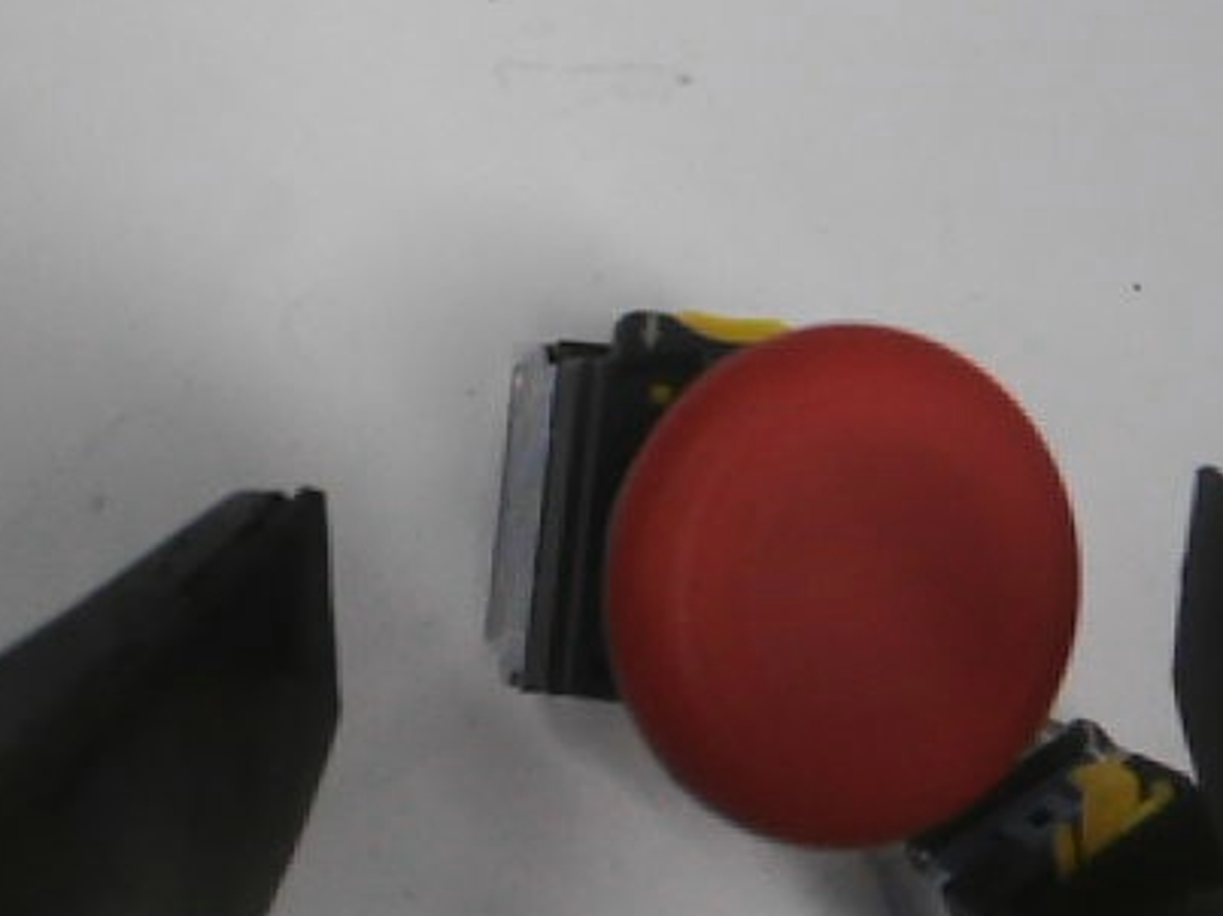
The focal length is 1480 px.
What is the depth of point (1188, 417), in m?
0.21
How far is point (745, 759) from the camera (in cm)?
10.9
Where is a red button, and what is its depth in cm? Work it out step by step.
Pixel: (848, 541)
Endpoints: (843, 329), (843, 844)
Size in the image = 844 − 329 = 515 px
Actual size ≈ 3.9 cm
Depth = focal length × actual size / size in the image = 1480 × 3.9 / 515 = 11.2 cm
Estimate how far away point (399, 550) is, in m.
0.17
